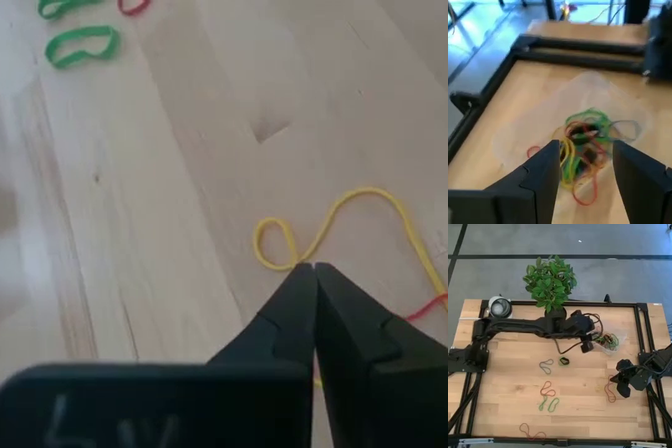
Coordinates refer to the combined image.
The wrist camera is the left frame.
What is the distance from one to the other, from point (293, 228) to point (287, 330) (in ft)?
0.46

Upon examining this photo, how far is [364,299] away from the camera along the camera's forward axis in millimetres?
78

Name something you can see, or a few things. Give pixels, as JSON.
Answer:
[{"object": "yellow band", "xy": [365, 224]}]

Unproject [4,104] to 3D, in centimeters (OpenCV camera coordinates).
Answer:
(-18.2, -10.1, 36.2)

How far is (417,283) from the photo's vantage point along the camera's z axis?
16.8 cm

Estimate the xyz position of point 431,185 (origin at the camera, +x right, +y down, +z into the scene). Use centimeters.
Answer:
(9.5, -1.8, 17.5)

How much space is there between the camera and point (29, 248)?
0.984 feet

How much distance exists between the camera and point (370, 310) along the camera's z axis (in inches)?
2.87

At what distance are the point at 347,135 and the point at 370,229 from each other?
52mm

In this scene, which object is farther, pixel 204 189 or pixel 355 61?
pixel 204 189

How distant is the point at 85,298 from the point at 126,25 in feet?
0.66

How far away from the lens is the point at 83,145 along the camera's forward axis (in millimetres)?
299

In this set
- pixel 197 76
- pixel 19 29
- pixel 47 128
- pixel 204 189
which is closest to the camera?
pixel 204 189

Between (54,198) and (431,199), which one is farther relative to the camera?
(54,198)

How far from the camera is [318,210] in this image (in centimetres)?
19.9

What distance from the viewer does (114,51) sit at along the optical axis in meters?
0.31

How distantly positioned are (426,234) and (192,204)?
5.06 inches

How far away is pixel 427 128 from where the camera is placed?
181mm
